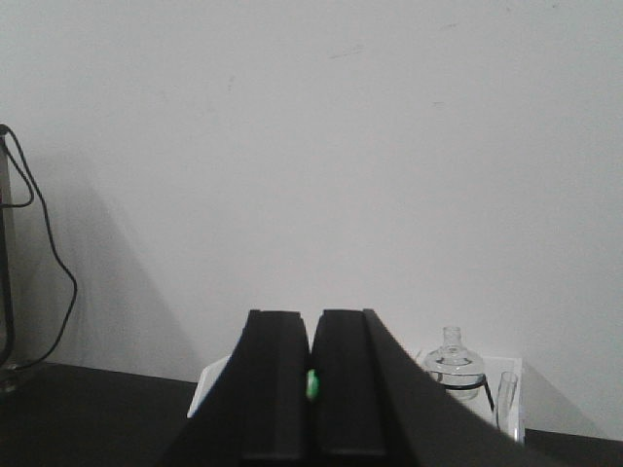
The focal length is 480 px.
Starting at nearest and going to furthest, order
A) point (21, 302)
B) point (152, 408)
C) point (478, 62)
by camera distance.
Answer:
point (478, 62) → point (152, 408) → point (21, 302)

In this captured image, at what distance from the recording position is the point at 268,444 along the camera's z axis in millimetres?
71

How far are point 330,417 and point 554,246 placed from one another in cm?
73.9

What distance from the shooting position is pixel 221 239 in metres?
0.976

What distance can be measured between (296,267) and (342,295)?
0.338ft

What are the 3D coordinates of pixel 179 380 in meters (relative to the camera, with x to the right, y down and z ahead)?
(-0.286, 0.346, 1.036)

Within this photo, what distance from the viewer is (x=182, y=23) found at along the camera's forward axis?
3.198 ft

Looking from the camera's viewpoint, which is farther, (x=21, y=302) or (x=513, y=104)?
(x=21, y=302)

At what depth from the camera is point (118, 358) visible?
111.6cm

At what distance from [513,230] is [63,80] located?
1.032 metres

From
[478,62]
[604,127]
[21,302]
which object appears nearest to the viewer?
[604,127]

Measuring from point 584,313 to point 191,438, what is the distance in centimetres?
77.3

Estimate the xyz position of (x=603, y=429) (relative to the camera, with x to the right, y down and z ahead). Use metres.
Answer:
(0.425, 0.307, 0.708)

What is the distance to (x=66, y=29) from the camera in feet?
3.644

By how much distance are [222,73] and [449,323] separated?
2.070 ft

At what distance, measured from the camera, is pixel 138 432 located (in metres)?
0.815

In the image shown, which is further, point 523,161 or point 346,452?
point 523,161

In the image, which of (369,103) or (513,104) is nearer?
(513,104)

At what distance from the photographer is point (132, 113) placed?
1050 millimetres

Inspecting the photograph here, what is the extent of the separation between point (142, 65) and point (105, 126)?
16.9cm

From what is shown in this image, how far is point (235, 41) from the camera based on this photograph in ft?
3.043

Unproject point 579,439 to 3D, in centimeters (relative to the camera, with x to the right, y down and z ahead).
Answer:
(39.0, 32.1, 70.7)

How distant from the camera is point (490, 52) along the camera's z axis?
744 millimetres
